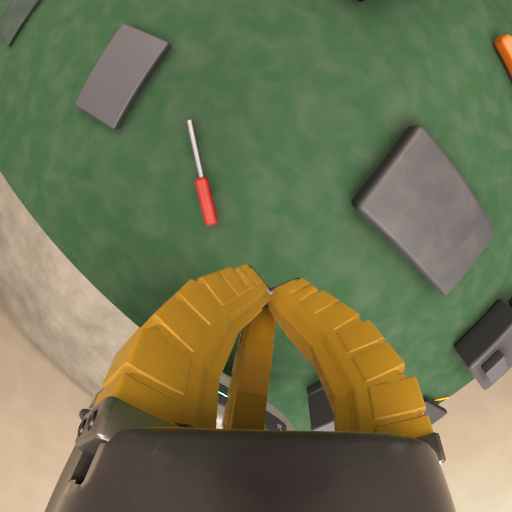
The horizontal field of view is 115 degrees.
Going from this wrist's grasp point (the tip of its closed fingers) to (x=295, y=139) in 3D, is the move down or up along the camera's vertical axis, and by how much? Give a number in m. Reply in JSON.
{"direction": "up", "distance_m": 0.181}

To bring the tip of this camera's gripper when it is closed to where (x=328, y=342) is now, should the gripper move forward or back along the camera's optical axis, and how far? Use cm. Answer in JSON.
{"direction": "back", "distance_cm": 5.1}

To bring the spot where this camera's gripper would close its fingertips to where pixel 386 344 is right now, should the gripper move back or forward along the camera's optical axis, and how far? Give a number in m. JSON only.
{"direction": "back", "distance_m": 0.062}

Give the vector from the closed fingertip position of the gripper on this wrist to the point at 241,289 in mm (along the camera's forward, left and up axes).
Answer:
(-32, 11, 10)

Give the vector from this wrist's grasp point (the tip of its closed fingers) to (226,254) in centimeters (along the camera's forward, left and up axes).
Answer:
(25.6, 5.0, 2.6)

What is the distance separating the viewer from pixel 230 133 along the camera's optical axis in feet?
1.042

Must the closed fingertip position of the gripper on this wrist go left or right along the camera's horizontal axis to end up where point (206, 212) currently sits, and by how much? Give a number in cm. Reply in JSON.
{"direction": "left", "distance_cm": 7.4}

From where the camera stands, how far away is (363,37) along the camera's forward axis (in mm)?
246

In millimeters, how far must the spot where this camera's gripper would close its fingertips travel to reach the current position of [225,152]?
260

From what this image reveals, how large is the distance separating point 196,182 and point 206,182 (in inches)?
0.54

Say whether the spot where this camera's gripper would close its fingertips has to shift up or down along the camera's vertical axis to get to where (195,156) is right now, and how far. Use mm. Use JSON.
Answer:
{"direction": "up", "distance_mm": 159}

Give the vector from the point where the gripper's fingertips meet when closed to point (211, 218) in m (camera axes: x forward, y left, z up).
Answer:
(0.215, 0.067, 0.076)

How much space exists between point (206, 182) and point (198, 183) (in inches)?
0.43

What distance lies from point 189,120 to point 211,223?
0.487ft

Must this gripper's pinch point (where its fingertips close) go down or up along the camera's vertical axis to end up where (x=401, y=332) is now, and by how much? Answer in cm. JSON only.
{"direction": "down", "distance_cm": 13.1}

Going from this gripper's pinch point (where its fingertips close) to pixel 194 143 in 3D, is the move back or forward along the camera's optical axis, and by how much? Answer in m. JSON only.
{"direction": "forward", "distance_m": 0.182}

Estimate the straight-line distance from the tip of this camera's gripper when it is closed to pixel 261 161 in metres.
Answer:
0.250

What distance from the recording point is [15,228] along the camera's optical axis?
3.836 ft

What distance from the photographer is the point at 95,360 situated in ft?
5.199

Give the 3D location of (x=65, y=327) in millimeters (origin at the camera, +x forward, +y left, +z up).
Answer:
(1472, 1414, -531)
